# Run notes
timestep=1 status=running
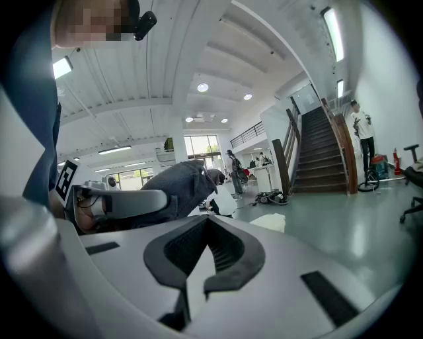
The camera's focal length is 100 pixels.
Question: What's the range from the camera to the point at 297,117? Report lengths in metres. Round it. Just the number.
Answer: 3.4

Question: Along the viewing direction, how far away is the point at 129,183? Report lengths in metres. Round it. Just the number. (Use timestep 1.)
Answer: 5.7

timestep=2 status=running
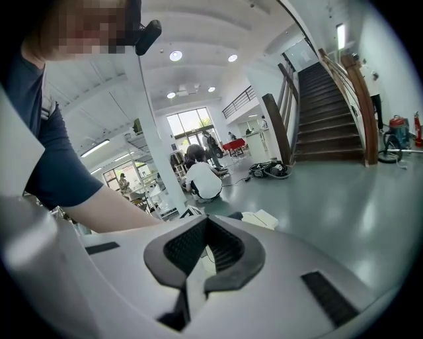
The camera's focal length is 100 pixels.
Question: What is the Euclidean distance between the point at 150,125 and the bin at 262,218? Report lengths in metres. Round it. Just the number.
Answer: 2.1

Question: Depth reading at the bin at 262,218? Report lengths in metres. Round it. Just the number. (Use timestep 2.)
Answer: 0.4

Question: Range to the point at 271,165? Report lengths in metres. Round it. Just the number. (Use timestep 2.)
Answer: 1.5

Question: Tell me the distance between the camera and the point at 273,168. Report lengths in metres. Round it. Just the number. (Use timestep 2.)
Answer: 1.4

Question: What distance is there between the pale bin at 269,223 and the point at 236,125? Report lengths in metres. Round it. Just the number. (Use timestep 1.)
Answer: 8.7

